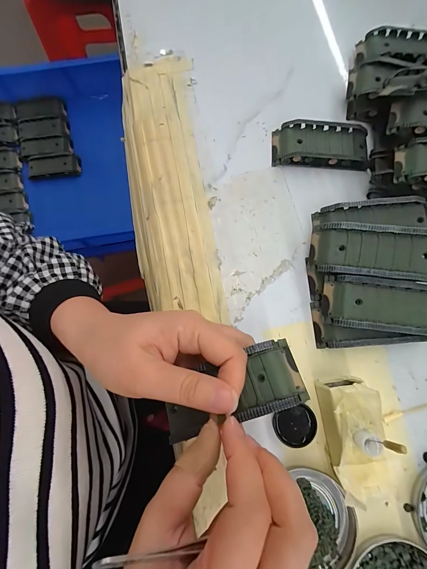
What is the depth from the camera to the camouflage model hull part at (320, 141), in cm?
28.7
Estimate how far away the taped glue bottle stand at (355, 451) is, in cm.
21.6
